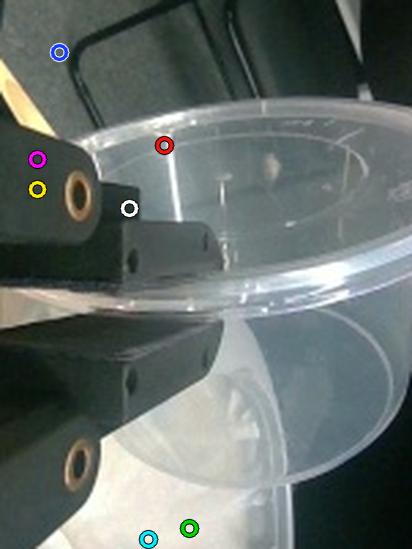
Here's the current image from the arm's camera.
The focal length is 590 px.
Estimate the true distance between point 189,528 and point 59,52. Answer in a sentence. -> A string stretched from point 189,528 to point 59,52 would measure 109.9 centimeters.
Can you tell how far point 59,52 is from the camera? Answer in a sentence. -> Point 59,52 has a depth from the camera of 120.8 centimeters.
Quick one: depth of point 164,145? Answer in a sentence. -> Point 164,145 appears at a camera distance of 20.3 centimeters.
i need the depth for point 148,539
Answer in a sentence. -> Seen from the camera, point 148,539 lies at a depth of 35.8 centimeters.
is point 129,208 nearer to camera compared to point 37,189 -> No
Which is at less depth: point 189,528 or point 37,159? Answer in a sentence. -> Between point 189,528 and point 37,159, the lens is nearest to point 37,159.
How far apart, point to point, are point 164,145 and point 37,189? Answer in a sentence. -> From point 164,145 to point 37,189 it is 14.4 centimeters.
